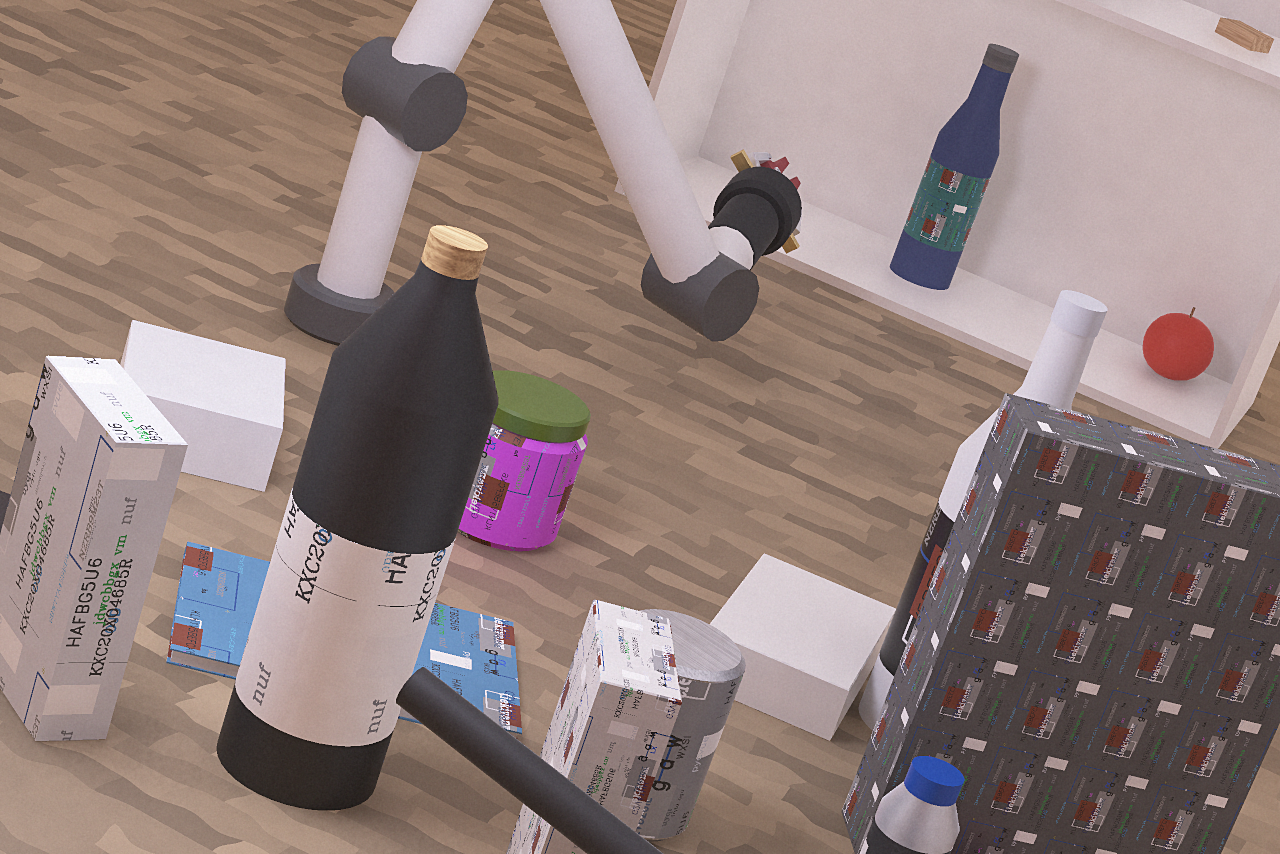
the surface at column 1255, row 822 distance from lens: 6 ft
distant one of the box at column 802, row 644, the bottle at column 918, row 812: the box
the surface at column 675, row 767 distance from lens: 5 ft
the surface at column 558, row 456 range from camera: 6 ft
the surface at column 116, row 26 depth estimate: 9 ft
range to the surface at column 1219, row 103: 9 ft
